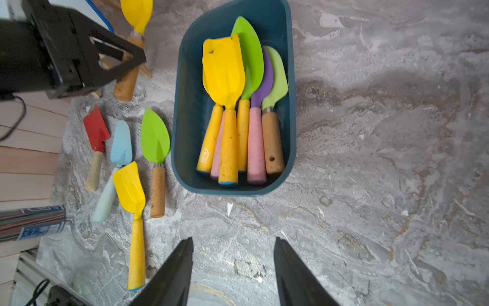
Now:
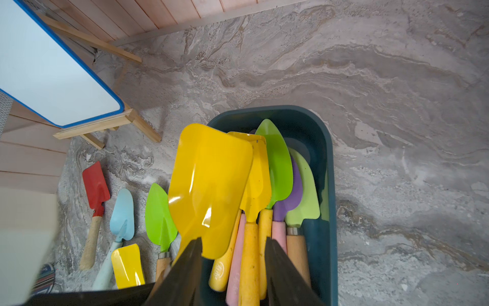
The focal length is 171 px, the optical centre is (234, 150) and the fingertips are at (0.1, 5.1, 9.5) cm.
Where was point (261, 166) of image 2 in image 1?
[237, 62]
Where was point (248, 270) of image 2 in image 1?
[227, 140]
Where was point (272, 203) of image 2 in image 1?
[249, 94]
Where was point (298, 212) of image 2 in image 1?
[271, 97]
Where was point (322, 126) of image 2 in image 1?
[287, 11]
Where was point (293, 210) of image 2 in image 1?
[267, 97]
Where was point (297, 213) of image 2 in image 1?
[270, 98]
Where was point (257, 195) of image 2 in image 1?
[234, 89]
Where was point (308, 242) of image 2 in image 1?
[281, 120]
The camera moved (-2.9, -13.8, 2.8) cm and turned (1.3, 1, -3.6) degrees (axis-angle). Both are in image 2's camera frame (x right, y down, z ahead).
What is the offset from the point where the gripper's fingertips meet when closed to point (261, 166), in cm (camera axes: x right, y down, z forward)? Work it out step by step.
In image 1: (237, 62)
Lens distortion: small, but non-square pixels can throw off triangulation
Depth by eye ~ 21.3 cm
Right of the camera ~ 3.3 cm
Down from the camera ~ 1.8 cm
Offset = (right, down, depth) - fingertips = (3.3, 1.8, 21.3) - (0.1, 5.1, 9.5) = (3.2, -3.3, 11.8) cm
Between the fingers? no
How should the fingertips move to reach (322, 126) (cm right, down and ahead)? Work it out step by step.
In image 1: (287, 11)
Lens distortion: small
Corrected for the turn = (287, 11) rotated by (-1.3, -1, 3.6) degrees = (291, 21)
Disparity in y = 21 - 126 = -105 px
Pixels from centre = 21 - 150 = -129 px
Depth = (focal length * move down - pixels from centre * move ahead) / disparity = (171 * (-13.8) - (-129) * 2.8) / (-105) = (-2359.8 - (-361.2)) / (-105) = -1998.6 / (-105) = 19.0 cm
Right of the camera ~ 9.8 cm
Down from the camera ~ -2.5 cm
Offset = (right, down, depth) - fingertips = (9.8, -2.5, 19.0) - (0.1, 5.1, 9.5) = (9.7, -7.6, 9.5) cm
Between the fingers? no
